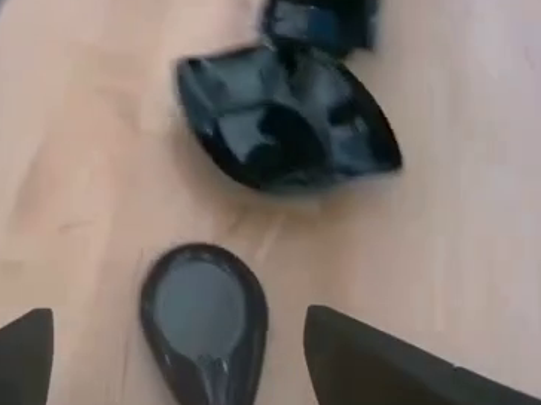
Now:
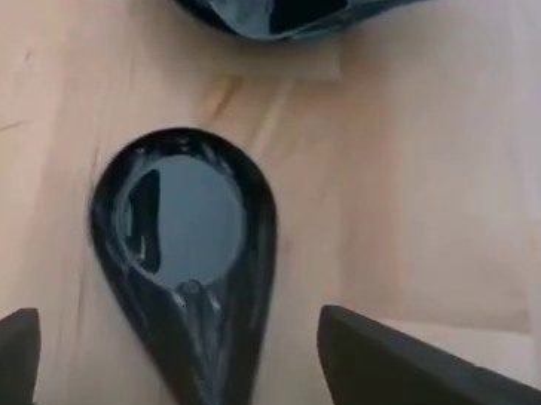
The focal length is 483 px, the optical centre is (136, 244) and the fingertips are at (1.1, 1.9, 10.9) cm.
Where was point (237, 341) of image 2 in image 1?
[238, 398]
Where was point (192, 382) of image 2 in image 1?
out of view
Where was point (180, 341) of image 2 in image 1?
[199, 396]
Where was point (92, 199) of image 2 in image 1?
[141, 289]
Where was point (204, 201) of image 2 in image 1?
[219, 297]
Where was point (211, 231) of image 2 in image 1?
[223, 321]
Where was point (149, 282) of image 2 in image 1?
[178, 353]
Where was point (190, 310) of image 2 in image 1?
[206, 375]
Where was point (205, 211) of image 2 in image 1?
[219, 305]
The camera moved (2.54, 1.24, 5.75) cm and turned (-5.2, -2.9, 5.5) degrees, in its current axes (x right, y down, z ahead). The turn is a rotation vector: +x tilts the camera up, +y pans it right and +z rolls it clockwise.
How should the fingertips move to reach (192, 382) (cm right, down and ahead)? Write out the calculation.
Match in image 1: out of view, so can't triangulate
Estimated depth ~ 10.2 cm
Right of the camera = (x - centre x) * depth / focal length = (192 - 136) * 10.2 / 483 = 1.2 cm
Down from the camera = (y - centre y) * depth / focal length = (382 - 244) * 10.2 / 483 = 2.9 cm
Offset = (right, down, depth) - fingertips = (1.2, 2.9, 10.2) - (1.1, 1.9, 10.9) = (0.1, 1.0, -0.7) cm
Would the fingertips close on that exact spot? yes
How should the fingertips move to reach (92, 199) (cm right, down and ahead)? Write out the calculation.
Match in image 1: (141, 289)
Lens distortion: small
With the camera's turn undone = (141, 289) rotated by (5.2, 2.9, -5.5) degrees = (168, 243)
Disparity in x = 168 - 92 = 76 px
Pixels from centre = 168 - 136 = 32 px
Depth = (focal length * move right - pixels from centre * move ahead) / disparity = (483 * 2.54 - 32 * 5.75) / 76 = (1226.82 - 184) / 76 = 1042.82 / 76 = 13.7 cm
Right of the camera = (x - centre x) * depth / focal length = (92 - 136) * 13.7 / 483 = -1.2 cm
Down from the camera = (y - centre y) * depth / focal length = (199 - 244) * 13.7 / 483 = -1.3 cm
Offset = (right, down, depth) - fingertips = (-1.2, -1.3, 13.7) - (1.1, 1.9, 10.9) = (-2.3, -3.2, 2.8) cm
Would the fingertips close on that exact spot? no
